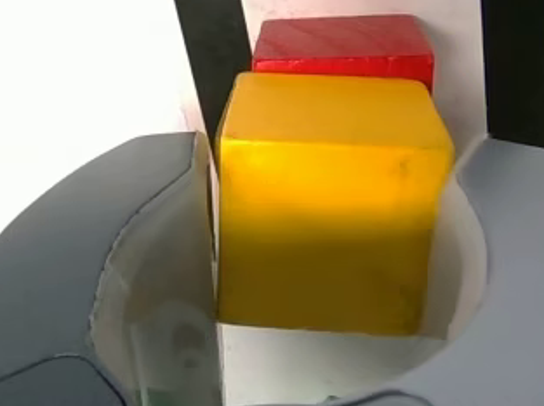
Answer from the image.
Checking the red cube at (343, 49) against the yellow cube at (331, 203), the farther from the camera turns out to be the red cube.
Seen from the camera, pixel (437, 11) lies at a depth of 18.5 cm.
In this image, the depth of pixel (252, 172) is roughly 11.4 cm.
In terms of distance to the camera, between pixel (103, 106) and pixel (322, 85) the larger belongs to pixel (103, 106).
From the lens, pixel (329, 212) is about 11.5 cm away.
